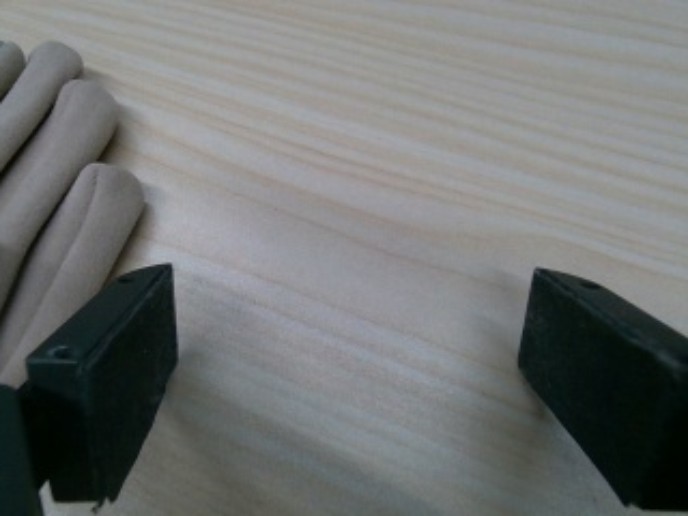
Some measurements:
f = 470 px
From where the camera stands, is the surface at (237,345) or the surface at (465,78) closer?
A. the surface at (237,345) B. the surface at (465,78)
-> A
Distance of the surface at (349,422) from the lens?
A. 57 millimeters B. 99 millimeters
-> B
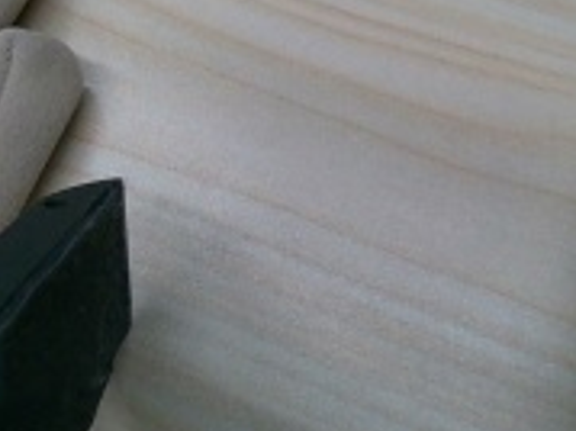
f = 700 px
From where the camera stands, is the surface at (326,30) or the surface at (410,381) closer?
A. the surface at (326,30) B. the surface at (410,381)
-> B
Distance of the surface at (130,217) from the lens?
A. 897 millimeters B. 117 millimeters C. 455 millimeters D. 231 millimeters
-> B
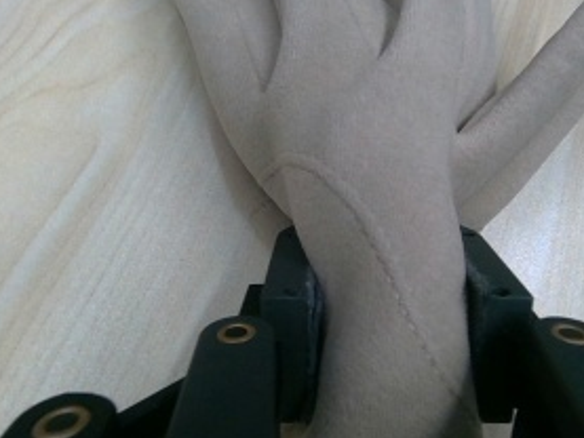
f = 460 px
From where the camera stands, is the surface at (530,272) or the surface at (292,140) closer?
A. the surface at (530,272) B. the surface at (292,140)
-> B
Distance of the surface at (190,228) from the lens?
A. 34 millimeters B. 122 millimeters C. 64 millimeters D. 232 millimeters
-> B
